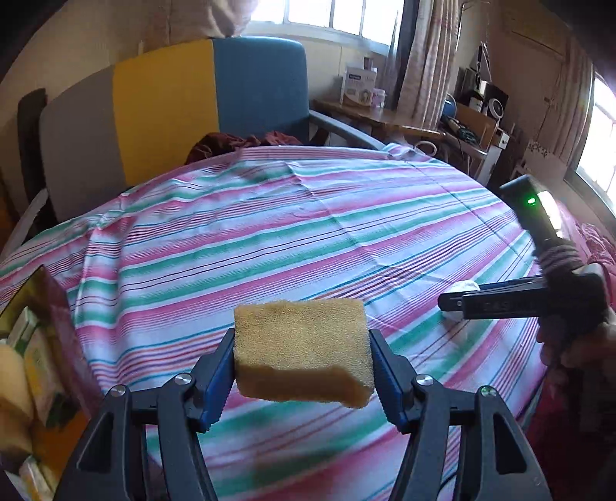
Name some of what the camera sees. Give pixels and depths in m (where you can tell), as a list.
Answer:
- open box (63, 327)
- striped tablecloth (269, 231): 0.289 m
- cluttered desk (385, 115)
- yellow sponge (304, 351): 0.099 m

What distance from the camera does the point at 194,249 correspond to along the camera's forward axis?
0.837 ft

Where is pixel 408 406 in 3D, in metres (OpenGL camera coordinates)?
(0.034, -0.044, -0.061)

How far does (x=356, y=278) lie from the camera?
0.252m

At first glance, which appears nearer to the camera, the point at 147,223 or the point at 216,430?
the point at 216,430

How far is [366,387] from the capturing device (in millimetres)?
88

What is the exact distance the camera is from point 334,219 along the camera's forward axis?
1.056ft

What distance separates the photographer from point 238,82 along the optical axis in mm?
639

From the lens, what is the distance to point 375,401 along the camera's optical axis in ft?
0.528

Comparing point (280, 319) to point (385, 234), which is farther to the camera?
point (385, 234)

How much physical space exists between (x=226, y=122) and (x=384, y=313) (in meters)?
0.837

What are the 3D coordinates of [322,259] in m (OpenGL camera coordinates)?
(0.022, 0.011, -0.267)

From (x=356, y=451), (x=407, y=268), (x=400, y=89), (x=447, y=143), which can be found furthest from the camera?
(x=447, y=143)

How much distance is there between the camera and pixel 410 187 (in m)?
0.427

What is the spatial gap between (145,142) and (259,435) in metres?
0.897

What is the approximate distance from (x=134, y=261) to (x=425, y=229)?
40.9 cm

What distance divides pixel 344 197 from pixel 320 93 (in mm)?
1098

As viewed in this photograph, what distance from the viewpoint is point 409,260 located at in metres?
0.280
